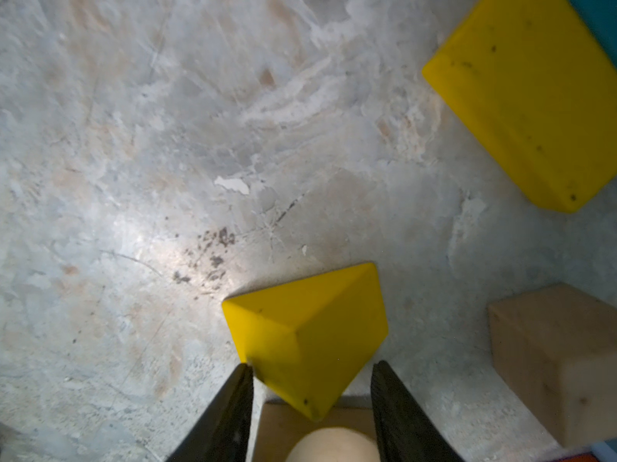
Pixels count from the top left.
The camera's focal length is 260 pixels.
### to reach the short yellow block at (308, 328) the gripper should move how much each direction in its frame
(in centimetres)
right: 0.1, up: 3.1 and back: 0.8

